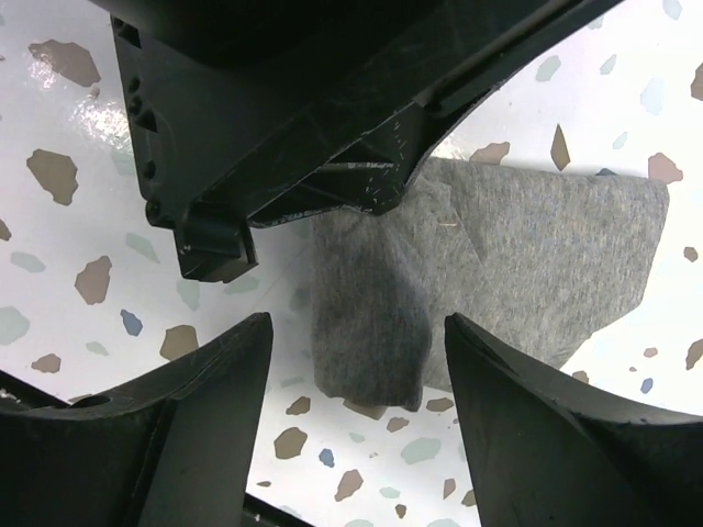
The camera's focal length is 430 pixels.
1. The spot at pixel (89, 125) or the spot at pixel (660, 146): which one is farther away from the camera? Format: JSON
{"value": "spot at pixel (660, 146)"}
2. Would you say the spot at pixel (317, 237) is behind the spot at pixel (513, 371), depth-wise, from the camera's view? Format: JSON
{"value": true}
3. Which lies at the greater depth: the spot at pixel (200, 445) or the spot at pixel (84, 62)? Format: JSON
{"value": "spot at pixel (84, 62)"}
4. Tell me if the spot at pixel (120, 360) is beyond 4.4in from the camera. Format: JSON
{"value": true}
5. How far off is the spot at pixel (89, 125) from the spot at pixel (317, 237) in inches? Format: JSON
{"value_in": 3.5}
6. Give an estimate of the distance between the spot at pixel (84, 62) and the spot at pixel (513, 371). Measure in inches. Format: JSON
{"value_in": 6.4}
